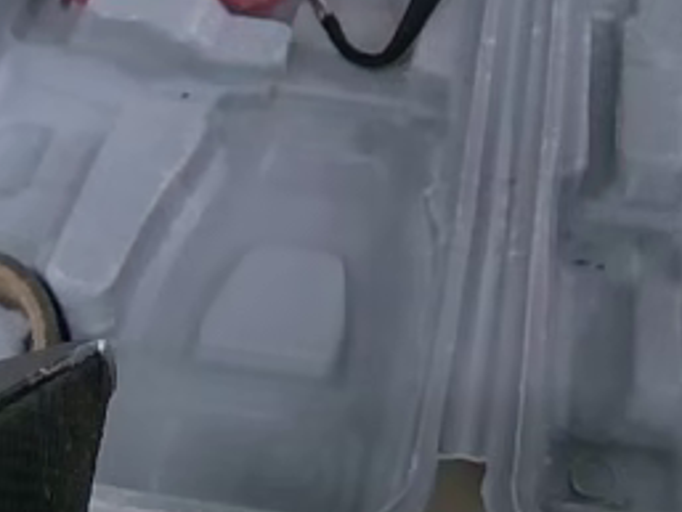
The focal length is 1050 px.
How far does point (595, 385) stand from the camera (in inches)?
7.44

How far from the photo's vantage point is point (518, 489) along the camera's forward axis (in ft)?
0.537

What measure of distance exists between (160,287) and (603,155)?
0.319 feet

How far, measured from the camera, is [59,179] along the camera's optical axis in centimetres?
22.1

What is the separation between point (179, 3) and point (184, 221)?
0.192 ft

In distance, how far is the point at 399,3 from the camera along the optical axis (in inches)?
10.23

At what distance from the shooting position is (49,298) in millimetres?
195

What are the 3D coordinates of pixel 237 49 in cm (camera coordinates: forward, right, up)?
(24.4, -2.4, 4.7)

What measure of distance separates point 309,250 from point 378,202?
0.019m

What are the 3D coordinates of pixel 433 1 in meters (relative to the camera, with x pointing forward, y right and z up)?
(0.248, 0.022, 0.060)

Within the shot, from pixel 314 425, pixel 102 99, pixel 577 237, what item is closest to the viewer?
pixel 314 425

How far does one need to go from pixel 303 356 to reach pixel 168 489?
35mm

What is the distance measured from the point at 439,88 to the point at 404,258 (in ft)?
0.160

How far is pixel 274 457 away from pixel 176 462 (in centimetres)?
1.7

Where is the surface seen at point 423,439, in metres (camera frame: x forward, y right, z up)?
(0.170, 0.013, -0.030)

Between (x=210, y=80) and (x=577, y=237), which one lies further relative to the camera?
(x=210, y=80)

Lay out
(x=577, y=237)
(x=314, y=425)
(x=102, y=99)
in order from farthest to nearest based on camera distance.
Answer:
(x=102, y=99) → (x=577, y=237) → (x=314, y=425)

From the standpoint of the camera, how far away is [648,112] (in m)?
0.229

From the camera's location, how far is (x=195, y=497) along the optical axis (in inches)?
6.93

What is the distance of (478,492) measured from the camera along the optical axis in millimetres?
180

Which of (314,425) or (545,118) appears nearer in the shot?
(314,425)

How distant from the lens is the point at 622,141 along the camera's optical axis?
22.3cm
